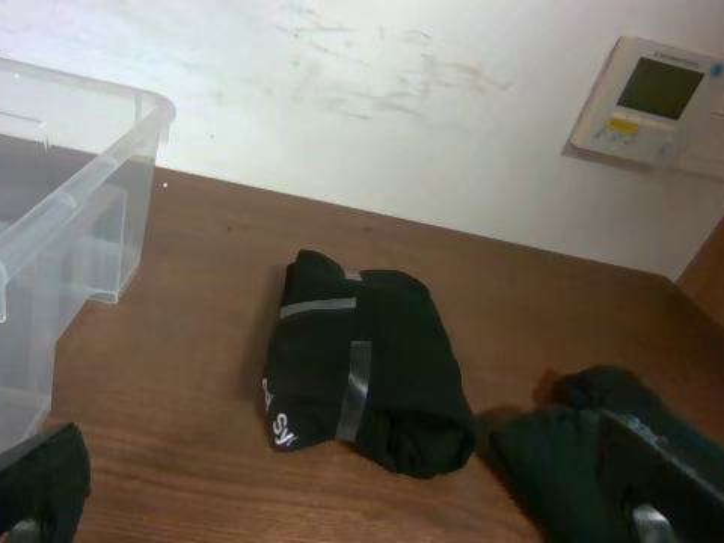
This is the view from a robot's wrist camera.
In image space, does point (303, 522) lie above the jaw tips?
No.
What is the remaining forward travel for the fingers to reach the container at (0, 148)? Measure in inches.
The container at (0, 148) is 12.7 in ahead.
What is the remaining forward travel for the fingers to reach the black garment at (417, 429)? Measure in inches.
The black garment at (417, 429) is 5.9 in ahead.
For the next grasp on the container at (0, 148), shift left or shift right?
From what I can see, left.
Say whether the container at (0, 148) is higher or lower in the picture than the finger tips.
The container at (0, 148) is higher in the picture.
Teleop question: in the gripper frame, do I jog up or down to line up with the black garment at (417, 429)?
Go down.
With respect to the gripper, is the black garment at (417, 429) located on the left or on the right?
That's right.
